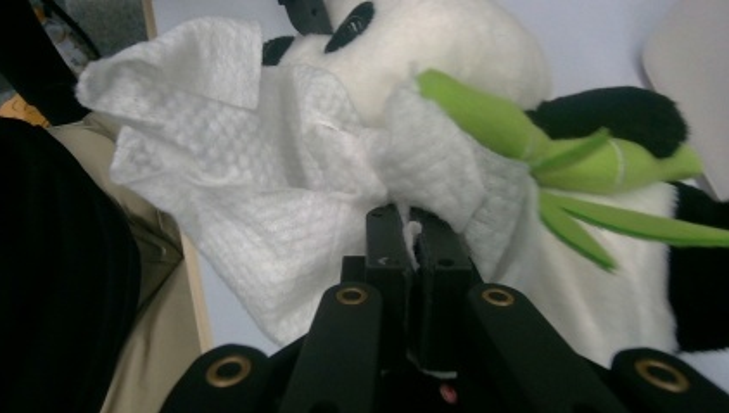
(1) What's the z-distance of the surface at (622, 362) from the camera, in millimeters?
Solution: 55 millimeters.
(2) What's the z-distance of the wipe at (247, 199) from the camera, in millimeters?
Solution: 108 millimeters.
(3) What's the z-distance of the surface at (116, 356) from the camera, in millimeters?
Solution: 297 millimeters.
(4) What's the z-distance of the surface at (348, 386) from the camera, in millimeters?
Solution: 50 millimeters.
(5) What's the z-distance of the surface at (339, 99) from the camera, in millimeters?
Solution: 117 millimeters.
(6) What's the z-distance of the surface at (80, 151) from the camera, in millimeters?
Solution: 332 millimeters.
